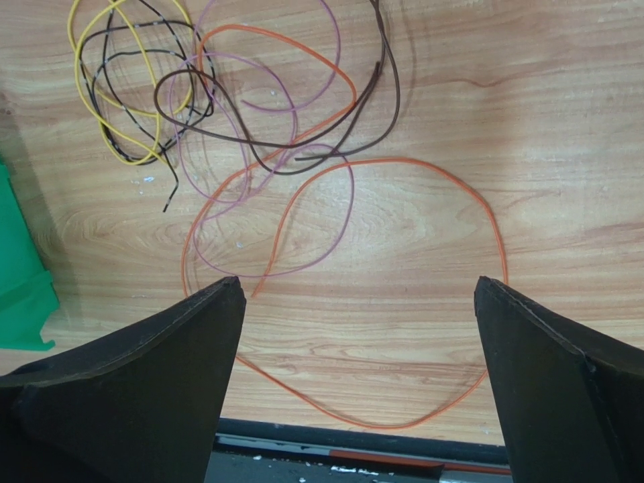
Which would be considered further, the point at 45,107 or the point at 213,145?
the point at 45,107

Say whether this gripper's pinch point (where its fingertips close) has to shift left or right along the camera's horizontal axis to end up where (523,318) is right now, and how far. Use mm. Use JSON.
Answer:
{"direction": "right", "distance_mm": 36}

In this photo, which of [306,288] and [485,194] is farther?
[306,288]

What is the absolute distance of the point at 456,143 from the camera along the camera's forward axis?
236 mm

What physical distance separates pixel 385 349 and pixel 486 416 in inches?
3.36

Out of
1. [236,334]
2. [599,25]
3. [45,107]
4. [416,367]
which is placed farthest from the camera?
[45,107]

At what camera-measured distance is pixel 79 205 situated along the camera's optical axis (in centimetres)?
34.5

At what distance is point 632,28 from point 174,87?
257 mm

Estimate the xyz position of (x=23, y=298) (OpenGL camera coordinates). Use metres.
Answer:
(-0.231, -0.044, -0.355)

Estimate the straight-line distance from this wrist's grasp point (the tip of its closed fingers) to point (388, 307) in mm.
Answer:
146

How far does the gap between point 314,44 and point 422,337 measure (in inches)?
7.68

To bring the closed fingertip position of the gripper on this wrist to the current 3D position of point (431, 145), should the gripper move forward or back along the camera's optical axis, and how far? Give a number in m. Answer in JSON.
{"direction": "forward", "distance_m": 0.092}

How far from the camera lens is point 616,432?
63 millimetres

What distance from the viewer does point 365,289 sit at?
289 mm

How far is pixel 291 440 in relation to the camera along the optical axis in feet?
1.213

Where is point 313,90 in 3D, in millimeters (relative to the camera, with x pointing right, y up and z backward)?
(-4, 88, -253)

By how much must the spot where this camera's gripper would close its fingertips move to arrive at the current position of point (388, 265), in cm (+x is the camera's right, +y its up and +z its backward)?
(3.1, 0.1, -12.8)

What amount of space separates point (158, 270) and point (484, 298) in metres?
0.274

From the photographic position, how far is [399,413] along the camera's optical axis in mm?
318

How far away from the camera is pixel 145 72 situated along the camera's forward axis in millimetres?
284

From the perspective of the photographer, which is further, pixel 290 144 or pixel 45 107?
pixel 45 107

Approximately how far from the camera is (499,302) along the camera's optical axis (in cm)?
11.9

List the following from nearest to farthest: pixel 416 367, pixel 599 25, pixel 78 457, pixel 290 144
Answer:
pixel 78 457 → pixel 599 25 → pixel 290 144 → pixel 416 367

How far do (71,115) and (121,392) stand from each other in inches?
11.73

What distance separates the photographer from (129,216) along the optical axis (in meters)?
0.332

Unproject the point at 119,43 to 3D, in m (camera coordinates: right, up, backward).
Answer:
(-0.128, 0.125, -0.284)

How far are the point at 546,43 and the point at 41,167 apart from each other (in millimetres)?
353
